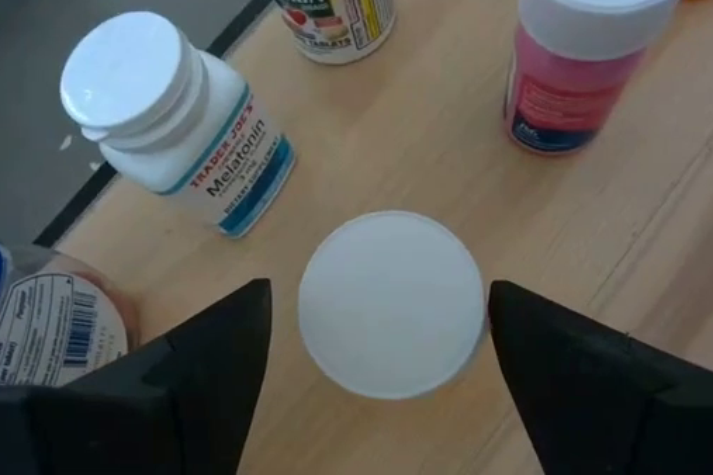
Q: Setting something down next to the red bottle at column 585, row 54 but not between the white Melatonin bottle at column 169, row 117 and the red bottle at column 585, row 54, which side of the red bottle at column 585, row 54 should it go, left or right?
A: right
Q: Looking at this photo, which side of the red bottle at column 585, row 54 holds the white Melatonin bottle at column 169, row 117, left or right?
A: left
